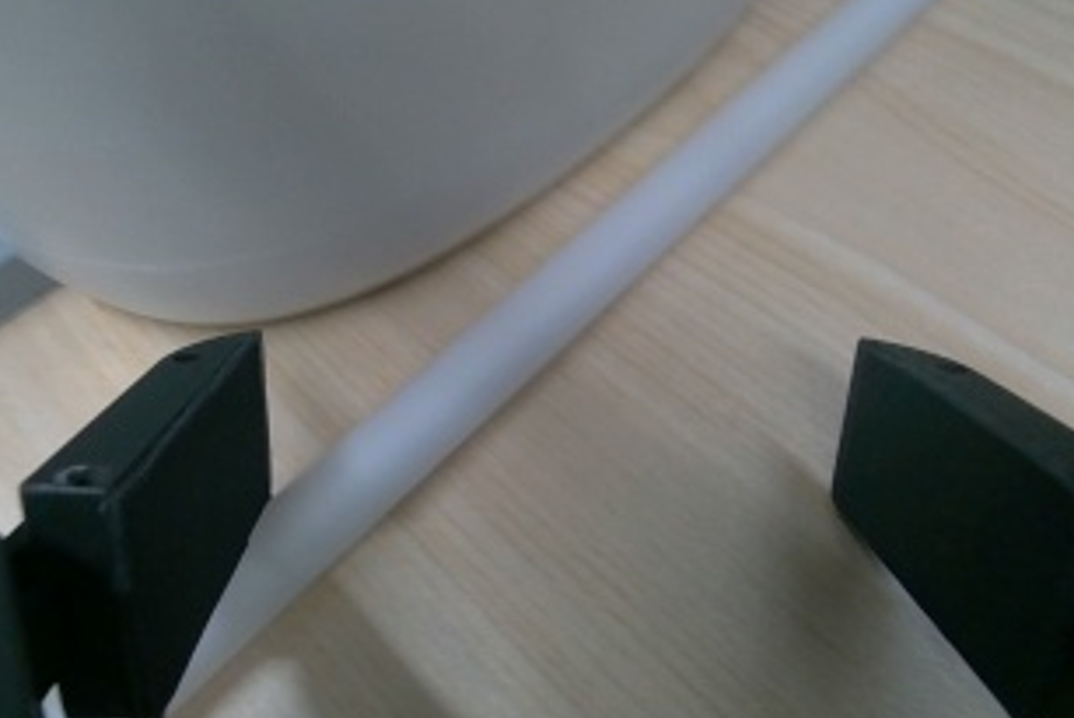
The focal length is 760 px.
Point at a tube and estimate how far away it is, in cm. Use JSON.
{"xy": [645, 229], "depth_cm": 12.3}
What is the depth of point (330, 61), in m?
0.085
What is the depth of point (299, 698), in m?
0.095
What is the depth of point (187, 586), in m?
0.069
